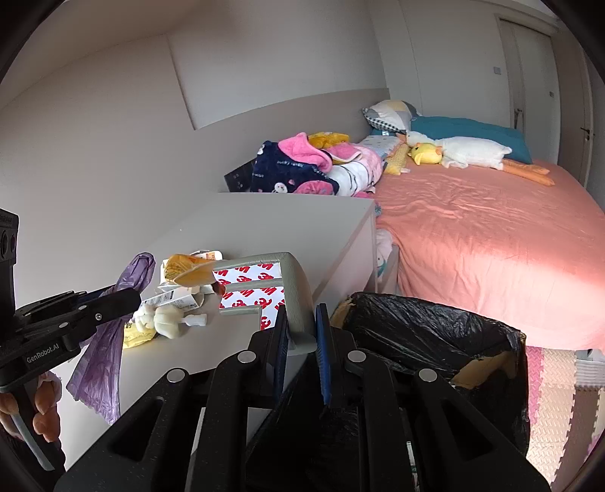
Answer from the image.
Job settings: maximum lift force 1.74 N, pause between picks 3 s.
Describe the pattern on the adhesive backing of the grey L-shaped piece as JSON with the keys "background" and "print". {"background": "white", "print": "red"}
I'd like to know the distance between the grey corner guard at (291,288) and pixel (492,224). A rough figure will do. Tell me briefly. Close to 38 inches.
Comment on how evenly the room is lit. The room is lit fairly softly and evenly, though the inside of the black bin liner is dark.
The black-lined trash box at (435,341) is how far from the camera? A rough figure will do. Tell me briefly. It's roughly 13 inches from the lens.
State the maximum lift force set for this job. The maximum lift force is 1.74 N.
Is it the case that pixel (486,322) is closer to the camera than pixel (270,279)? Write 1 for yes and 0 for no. 0
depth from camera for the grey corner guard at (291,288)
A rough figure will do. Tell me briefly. I'd estimate 5 inches.
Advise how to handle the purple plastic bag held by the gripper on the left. Keep a steady, gentle pinch on the thin bag so that it neither slips nor tears.
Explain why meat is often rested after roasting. Resting lets the juices redistribute, so less liquid runs out when the meat is carved.
